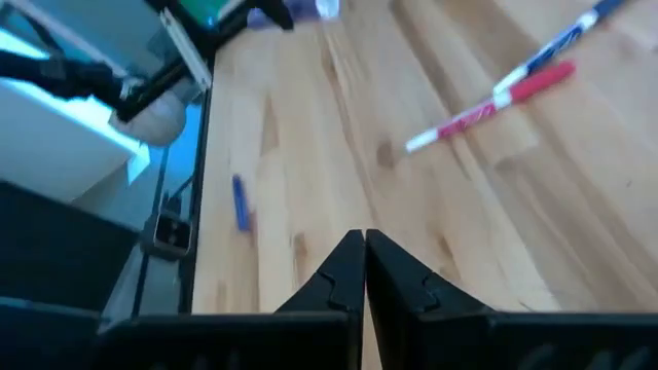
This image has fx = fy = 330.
In the wrist camera's image, what's the vertical gap between the red-and-white marker seen at 553,73 and the gripper's pointing direction? Reply in plain English.
Answer: Offset is 4.7 centimetres up.
Determine the axial distance between the fingertips and the red-and-white marker seen at 553,73. Reply in plain English.
Answer: About 16.5 centimetres along the axis.
How much reach is still needed along the approach axis to get level with the blue-and-white marker seen at 524,71? Reply in plain English.
Answer: Estimated 18.1 centimetres.
How should the TCP move vertically in its camera image, up or down, to point straight at the blue-and-white marker seen at 524,71? Reply in plain English.
Answer: The answer is up.
